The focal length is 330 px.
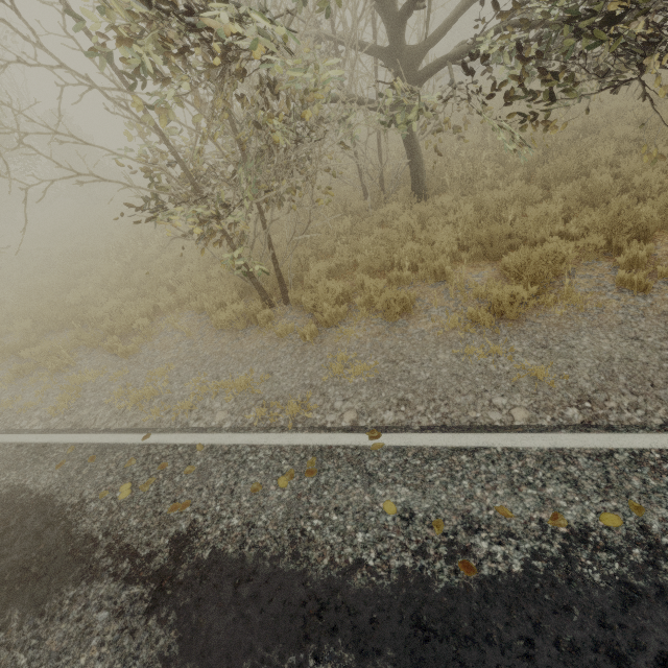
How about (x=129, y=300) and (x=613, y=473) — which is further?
(x=129, y=300)

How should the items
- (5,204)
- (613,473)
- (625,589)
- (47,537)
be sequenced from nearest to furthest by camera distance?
(625,589)
(613,473)
(47,537)
(5,204)

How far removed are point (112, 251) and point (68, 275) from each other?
1833 millimetres

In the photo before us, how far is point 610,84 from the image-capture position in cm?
567

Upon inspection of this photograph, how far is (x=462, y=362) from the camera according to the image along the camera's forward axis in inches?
181

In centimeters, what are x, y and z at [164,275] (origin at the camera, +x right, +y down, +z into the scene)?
(-467, -162, 920)

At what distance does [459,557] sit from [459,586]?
20 centimetres

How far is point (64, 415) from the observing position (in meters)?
6.05

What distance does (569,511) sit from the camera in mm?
2828

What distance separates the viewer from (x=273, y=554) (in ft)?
10.4

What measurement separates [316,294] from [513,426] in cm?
379

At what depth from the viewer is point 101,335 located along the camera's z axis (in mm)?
7770

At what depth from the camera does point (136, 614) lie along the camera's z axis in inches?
121

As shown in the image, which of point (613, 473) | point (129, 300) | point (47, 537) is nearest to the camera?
point (613, 473)

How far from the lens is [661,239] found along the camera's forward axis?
5613mm

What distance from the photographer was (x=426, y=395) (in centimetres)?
435

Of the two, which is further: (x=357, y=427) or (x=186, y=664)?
(x=357, y=427)

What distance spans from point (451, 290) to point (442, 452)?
3001 mm

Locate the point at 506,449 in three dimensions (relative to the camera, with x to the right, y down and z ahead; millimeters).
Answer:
(1756, 1172, 3395)

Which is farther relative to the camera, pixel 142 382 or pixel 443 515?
pixel 142 382

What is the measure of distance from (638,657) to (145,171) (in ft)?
25.6

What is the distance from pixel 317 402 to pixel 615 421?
338 centimetres

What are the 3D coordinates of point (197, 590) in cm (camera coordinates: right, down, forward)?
(-126, 237, 309)
